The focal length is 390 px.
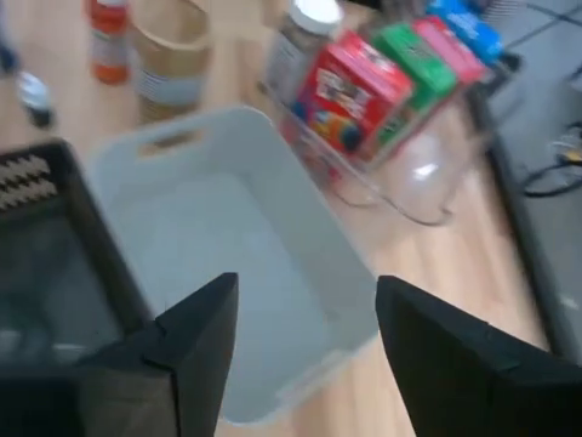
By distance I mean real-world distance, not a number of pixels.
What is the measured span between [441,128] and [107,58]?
1.287 ft

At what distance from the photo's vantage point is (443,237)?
1.391 ft

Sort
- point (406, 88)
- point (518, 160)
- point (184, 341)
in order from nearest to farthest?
point (184, 341), point (406, 88), point (518, 160)

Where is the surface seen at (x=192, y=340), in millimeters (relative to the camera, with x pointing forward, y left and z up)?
(67, 17, -21)

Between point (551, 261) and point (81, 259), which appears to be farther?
point (551, 261)

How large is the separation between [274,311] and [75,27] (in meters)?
0.335

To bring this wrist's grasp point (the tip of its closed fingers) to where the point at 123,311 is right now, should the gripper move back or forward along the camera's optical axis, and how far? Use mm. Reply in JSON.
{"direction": "forward", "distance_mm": 152}

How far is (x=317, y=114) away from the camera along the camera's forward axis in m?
0.334

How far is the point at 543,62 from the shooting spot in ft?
8.254

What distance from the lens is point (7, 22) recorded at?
1.162 ft

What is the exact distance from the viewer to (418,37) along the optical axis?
338mm

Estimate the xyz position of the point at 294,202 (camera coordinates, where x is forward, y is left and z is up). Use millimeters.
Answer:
(326, -2, 13)

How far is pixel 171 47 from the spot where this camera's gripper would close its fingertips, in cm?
22.5

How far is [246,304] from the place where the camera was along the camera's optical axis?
1.029 feet

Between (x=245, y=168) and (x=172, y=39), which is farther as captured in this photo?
(x=245, y=168)

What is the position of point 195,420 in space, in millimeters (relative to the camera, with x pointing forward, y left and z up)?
(70, 17, -36)

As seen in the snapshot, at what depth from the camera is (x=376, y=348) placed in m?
0.339

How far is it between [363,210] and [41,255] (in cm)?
28.5

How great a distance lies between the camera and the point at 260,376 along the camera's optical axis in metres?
0.291

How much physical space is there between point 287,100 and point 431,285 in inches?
9.23

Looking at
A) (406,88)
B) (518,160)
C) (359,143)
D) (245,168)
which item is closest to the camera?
(406,88)

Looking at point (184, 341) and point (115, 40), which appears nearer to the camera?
point (184, 341)

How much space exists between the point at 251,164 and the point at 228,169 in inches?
0.87

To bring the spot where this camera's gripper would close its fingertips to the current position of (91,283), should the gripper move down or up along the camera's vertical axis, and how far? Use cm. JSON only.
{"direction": "down", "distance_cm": 2.8}

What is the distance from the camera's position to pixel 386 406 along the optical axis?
0.320 meters

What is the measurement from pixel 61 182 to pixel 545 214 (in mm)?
2072

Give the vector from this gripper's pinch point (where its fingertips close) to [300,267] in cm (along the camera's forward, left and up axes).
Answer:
(23.3, 0.0, -2.3)
